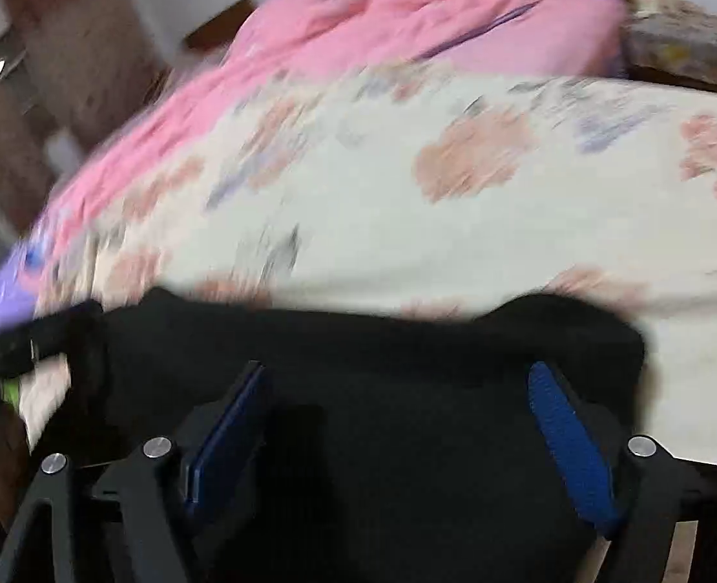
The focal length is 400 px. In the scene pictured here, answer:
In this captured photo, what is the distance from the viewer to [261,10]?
144.0 cm

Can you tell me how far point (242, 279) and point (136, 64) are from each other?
174.98 inches

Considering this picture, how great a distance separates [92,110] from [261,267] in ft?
13.885

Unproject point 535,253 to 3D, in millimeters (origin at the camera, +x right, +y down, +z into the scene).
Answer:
(90, -19, 188)

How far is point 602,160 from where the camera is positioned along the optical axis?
0.206 m

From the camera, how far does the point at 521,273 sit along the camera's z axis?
0.607 feet

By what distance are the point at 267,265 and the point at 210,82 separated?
3.945ft

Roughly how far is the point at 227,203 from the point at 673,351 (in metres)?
0.395

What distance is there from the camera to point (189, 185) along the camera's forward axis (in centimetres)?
48.7

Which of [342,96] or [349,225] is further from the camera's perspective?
[342,96]

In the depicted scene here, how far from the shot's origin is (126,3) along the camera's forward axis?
286.6cm

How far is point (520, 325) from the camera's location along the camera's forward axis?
5.18 inches

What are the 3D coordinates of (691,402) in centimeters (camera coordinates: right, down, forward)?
(12.4, 4.6, 10.8)

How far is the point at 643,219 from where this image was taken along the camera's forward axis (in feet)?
0.549

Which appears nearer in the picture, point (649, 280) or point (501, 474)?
point (501, 474)

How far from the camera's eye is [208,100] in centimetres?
102.0

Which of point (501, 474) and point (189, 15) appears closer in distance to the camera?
point (501, 474)

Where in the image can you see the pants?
[401,386]
